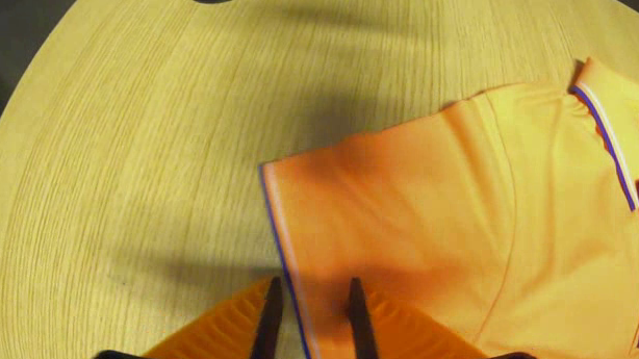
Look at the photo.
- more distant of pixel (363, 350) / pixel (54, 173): Pixel (54, 173)
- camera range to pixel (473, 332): 14.8cm
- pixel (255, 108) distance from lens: 18.4cm
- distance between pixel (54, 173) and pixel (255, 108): 14.7cm
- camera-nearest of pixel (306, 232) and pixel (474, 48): Pixel (306, 232)
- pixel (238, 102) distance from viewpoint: 18.5cm
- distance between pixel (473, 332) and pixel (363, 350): 8.6cm
